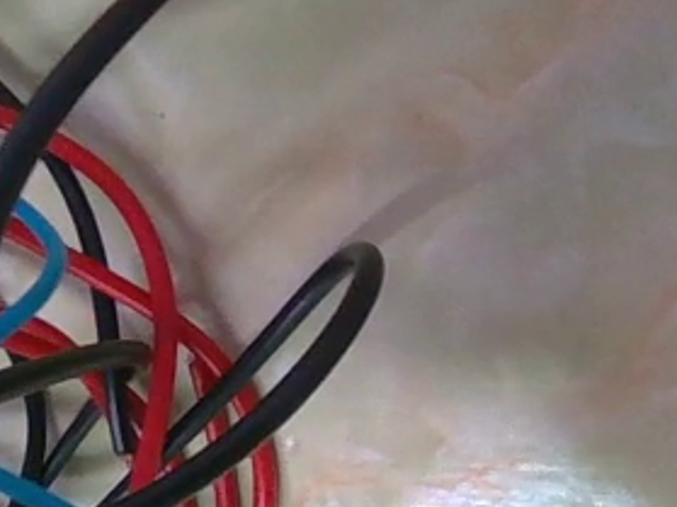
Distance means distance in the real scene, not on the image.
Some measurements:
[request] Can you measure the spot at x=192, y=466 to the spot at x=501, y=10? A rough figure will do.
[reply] approximately 6 cm
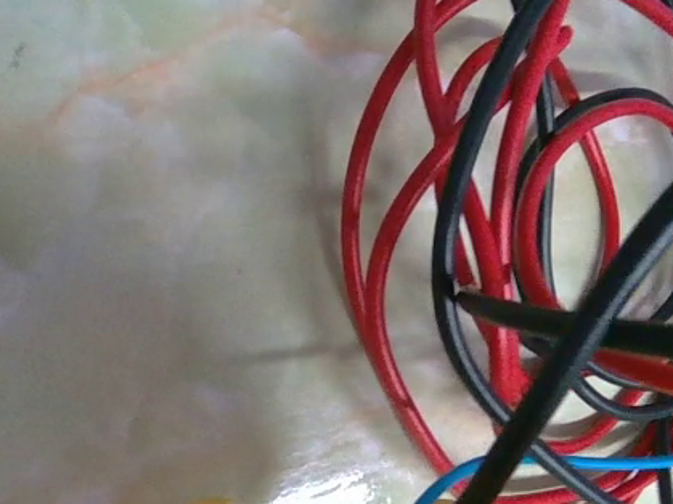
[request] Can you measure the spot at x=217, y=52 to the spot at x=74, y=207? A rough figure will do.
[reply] approximately 3 cm
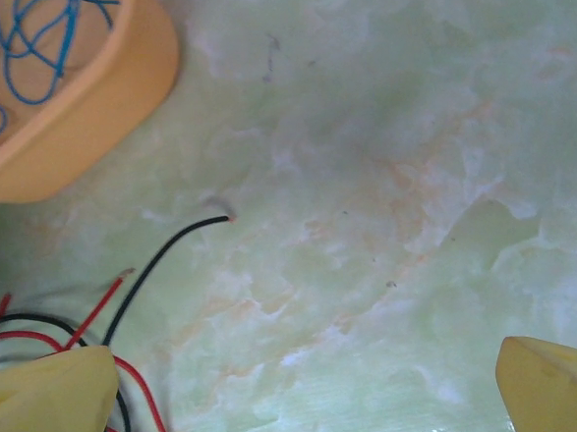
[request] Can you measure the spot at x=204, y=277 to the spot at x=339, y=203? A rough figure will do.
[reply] approximately 8 cm
